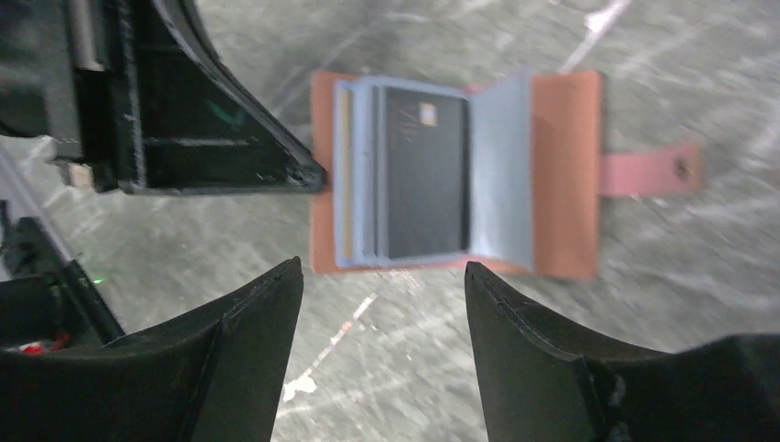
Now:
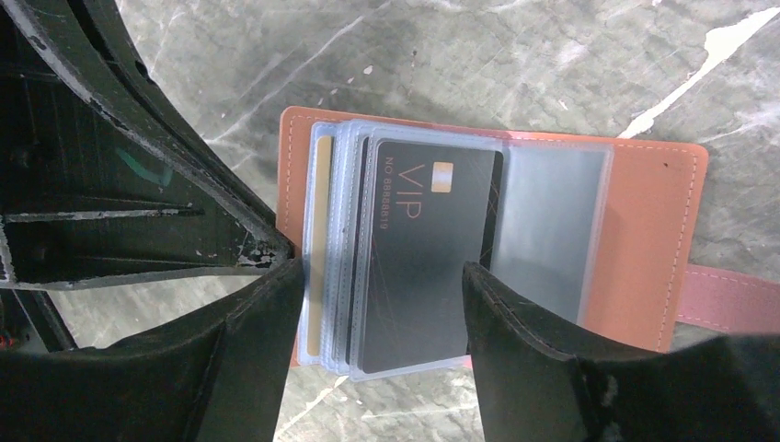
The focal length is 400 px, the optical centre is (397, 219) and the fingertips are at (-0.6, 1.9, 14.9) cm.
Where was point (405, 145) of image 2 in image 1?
[401, 90]
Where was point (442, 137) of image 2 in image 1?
[426, 87]
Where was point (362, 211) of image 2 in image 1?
[378, 138]
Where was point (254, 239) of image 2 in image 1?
[298, 164]
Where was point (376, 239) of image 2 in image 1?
[390, 158]
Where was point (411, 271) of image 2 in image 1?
[416, 181]
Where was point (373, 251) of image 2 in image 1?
[388, 166]
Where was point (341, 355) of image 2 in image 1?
[371, 250]
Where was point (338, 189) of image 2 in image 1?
[358, 123]
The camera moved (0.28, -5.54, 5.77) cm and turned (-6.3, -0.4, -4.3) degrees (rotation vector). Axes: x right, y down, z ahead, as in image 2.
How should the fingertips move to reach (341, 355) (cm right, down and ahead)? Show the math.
Match in image 1: (371, 250)
Lens distortion: small
Without the rotation = (371, 250) rotated by (6.3, 0.4, 4.3) degrees = (373, 204)
Shift in y = 204 - 355 = -151 px
Pixels from centre = 204 - 219 = -15 px
Depth = (focal length * move down - pixels from centre * move ahead) / shift = (400 * (-5.54) - (-15) * 5.77) / (-151) = (-2216 - (-86.55)) / (-151) = -2129.45 / (-151) = 14.1 cm
Right of the camera = (x - centre x) * depth / focal length = (341 - 397) * 14.1 / 400 = -2.0 cm
Down from the camera = (y - centre y) * depth / focal length = (355 - 219) * 14.1 / 400 = 4.8 cm
From the fingertips = (right, down, depth) - fingertips = (-2.0, 4.8, 14.1) - (-0.6, 1.9, 14.9) = (-1.4, 2.9, -0.8) cm
Between the fingers? maybe
